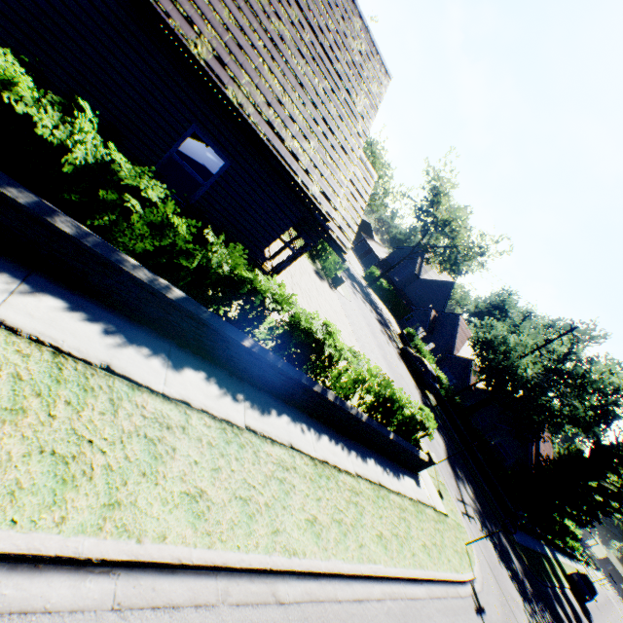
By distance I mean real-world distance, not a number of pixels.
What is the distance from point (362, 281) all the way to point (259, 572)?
39.2 metres

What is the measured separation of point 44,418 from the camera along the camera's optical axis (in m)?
3.41

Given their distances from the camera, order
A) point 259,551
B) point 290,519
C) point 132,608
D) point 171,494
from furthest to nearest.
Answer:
point 290,519 > point 259,551 > point 171,494 > point 132,608

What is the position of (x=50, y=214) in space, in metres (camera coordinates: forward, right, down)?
(4.25, -3.57, -1.32)

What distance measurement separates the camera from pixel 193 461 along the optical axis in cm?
457

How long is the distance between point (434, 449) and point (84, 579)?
1793 cm

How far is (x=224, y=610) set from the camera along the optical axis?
381 cm

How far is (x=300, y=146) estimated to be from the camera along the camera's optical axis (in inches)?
292

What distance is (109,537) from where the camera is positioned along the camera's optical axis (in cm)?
324

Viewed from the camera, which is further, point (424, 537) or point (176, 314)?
point (424, 537)

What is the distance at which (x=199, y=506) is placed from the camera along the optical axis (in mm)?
4227

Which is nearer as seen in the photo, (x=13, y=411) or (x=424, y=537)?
(x=13, y=411)

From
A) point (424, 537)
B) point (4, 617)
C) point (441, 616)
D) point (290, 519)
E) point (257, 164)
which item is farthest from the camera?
point (424, 537)

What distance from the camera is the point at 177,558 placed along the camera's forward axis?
3637 mm

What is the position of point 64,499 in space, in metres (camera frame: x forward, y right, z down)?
(3.13, -2.48, 1.89)

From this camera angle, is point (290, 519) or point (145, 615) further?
point (290, 519)

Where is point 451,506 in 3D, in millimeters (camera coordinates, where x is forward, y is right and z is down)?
(13312, 5970, 8341)

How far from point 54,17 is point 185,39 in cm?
206

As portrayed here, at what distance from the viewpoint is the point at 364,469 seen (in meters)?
8.88

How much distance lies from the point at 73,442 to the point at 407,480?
35.1ft

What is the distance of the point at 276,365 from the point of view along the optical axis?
695 cm

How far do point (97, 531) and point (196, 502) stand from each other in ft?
4.12

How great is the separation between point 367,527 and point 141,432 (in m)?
5.77
